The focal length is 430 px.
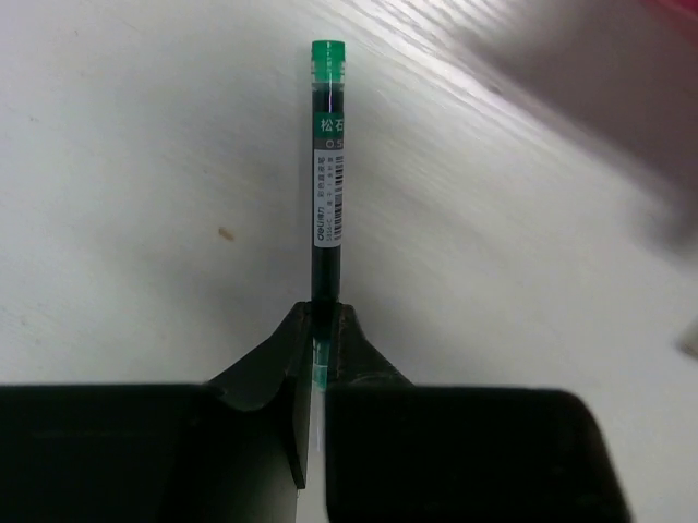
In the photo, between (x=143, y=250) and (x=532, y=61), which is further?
(x=143, y=250)

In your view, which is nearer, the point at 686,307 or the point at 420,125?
the point at 420,125

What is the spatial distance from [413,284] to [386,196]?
0.035 metres

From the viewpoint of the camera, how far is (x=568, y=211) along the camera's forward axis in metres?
0.146

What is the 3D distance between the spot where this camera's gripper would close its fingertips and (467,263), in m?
0.055

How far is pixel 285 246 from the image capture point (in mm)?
156

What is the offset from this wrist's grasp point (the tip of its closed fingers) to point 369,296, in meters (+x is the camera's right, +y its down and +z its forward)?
(0.016, -0.005, 0.013)

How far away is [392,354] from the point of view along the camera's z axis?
0.566ft

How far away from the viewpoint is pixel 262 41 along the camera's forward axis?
129 mm

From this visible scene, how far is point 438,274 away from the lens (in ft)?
0.517

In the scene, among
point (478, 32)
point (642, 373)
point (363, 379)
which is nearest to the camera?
point (363, 379)

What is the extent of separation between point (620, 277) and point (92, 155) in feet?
0.630

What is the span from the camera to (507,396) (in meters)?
0.034

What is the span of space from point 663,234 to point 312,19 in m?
0.138

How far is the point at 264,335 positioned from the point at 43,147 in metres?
0.102

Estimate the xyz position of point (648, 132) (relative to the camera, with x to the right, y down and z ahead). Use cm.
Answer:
(9.8, -4.2, 13.5)

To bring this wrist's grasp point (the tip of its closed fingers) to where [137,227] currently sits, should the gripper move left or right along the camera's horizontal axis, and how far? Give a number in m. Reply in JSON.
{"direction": "left", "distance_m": 0.068}

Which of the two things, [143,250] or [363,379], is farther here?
[143,250]

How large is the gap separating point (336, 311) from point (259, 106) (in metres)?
0.070

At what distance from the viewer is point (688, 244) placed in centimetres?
14.9

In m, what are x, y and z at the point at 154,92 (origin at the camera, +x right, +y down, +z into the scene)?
(-0.060, -0.056, 0.136)

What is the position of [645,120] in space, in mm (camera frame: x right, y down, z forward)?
(96, -46, 133)

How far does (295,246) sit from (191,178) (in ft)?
0.140

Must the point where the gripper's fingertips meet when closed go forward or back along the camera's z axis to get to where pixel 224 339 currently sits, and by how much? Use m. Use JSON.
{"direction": "forward", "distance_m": 0.024}

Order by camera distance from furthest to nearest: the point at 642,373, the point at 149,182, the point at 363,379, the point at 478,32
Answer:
the point at 642,373 → the point at 149,182 → the point at 478,32 → the point at 363,379

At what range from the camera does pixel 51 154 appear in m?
0.146

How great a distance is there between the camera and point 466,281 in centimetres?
15.8
